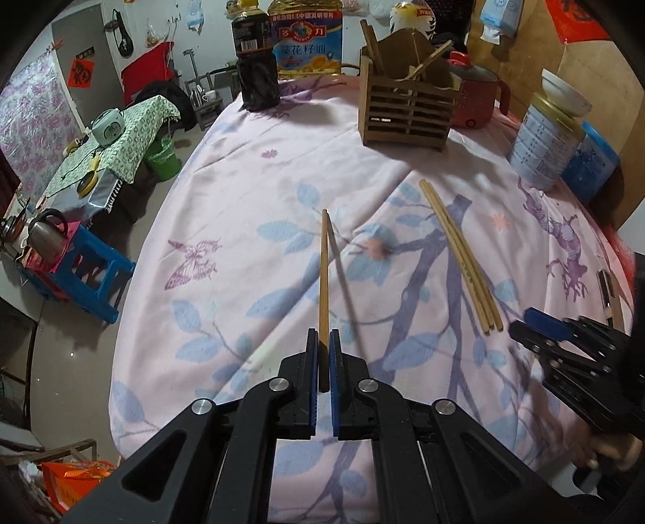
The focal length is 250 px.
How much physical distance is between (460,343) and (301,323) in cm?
15.1

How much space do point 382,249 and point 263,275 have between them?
0.405 feet

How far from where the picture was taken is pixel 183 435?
5.0cm

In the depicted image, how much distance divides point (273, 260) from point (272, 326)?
0.222 ft

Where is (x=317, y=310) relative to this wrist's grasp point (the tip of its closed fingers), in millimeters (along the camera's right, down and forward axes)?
(-5, -2, 90)

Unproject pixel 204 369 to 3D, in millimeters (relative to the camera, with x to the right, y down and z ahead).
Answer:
(-105, 83, 189)

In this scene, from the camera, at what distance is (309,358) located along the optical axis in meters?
0.093

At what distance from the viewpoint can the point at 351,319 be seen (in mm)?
216

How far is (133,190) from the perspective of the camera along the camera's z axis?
1380 mm

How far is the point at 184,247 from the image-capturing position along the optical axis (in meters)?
0.250

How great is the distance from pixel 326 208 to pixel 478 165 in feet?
0.969

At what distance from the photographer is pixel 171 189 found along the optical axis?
1.018 feet

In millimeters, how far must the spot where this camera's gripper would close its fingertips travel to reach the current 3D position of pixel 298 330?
84

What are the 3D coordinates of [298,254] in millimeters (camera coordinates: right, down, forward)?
(-26, -20, 248)

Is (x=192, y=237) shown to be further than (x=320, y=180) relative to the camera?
No

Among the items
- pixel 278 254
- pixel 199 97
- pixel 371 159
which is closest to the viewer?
pixel 278 254

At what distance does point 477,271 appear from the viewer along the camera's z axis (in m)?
0.238

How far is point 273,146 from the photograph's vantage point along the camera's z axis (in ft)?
1.137

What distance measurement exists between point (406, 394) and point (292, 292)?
0.449ft

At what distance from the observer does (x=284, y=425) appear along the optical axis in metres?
0.064

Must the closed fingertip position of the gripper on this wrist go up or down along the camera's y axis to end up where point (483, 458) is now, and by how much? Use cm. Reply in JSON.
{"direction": "down", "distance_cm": 1.7}

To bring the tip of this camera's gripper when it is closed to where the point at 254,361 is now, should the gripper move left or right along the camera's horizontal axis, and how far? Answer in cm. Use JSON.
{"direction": "left", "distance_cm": 5.9}

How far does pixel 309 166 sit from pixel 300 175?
0.024 metres

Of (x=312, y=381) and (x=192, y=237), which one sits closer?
(x=312, y=381)

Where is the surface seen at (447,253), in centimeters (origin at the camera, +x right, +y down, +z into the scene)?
(13.7, -2.3, 25.1)

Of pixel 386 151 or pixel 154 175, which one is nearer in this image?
pixel 386 151

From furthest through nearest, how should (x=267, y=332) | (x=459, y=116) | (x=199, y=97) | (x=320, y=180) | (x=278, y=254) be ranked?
(x=199, y=97) > (x=459, y=116) > (x=320, y=180) > (x=278, y=254) > (x=267, y=332)
